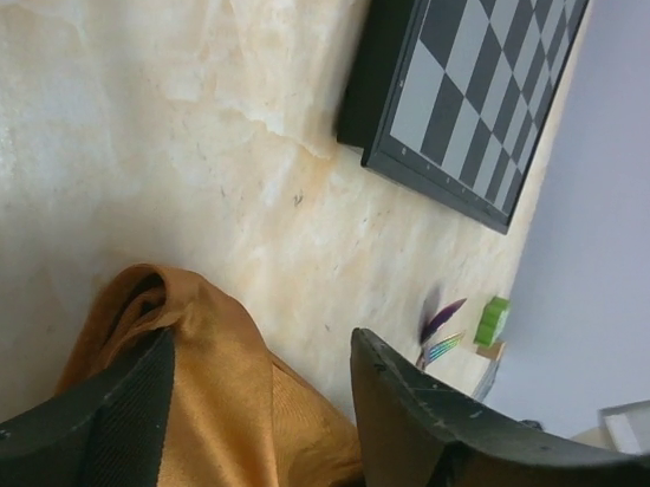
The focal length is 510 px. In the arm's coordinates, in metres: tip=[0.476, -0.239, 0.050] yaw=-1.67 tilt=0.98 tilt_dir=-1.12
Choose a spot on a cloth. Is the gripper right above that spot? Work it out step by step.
Cloth: at (261, 453)
Where the gripper would land: (216, 323)
Gap right in the picture ≈ 0.017 m
Gap up in the picture ≈ -0.064 m
Picture right, in the arm's axes = (cos(yaw), sin(yaw)) = (cos(-1.67), sin(-1.67)) = (-0.099, -0.995)
Picture up, in the arm's axes = (-sin(yaw), cos(yaw)) = (0.995, -0.099)
Move = gap right · picture right + gap up · picture up = 0.017 · (-0.099, -0.995) + (-0.064) · (0.995, -0.099) = (-0.065, -0.011) m
Goal = tip + move = (0.476, -0.239) + (-0.065, -0.011) = (0.411, -0.250) m
Distance to move = √((-0.065)² + (-0.011)²) = 0.066 m
Lined up (within 0.02 m)? 0.066 ≥ 0.02, so no
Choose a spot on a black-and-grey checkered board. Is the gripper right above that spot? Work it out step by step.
Black-and-grey checkered board: at (494, 41)
Where the gripper would land: (216, 323)
Gap right in the picture ≈ 0.196 m
Gap up in the picture ≈ 0.082 m
Picture right, in the arm's axes = (cos(yaw), sin(yaw)) = (cos(-1.67), sin(-1.67)) = (-0.099, -0.995)
Picture up, in the arm's axes = (-sin(yaw), cos(yaw)) = (0.995, -0.099)
Move = gap right · picture right + gap up · picture up = 0.196 · (-0.099, -0.995) + 0.082 · (0.995, -0.099) = (0.062, -0.203) m
Goal = tip + move = (0.476, -0.239) + (0.062, -0.203) = (0.538, -0.442) m
Distance to move = √(0.062² + (-0.203)²) = 0.212 m
Lined up (within 0.02 m)? 0.212 ≥ 0.02, so no
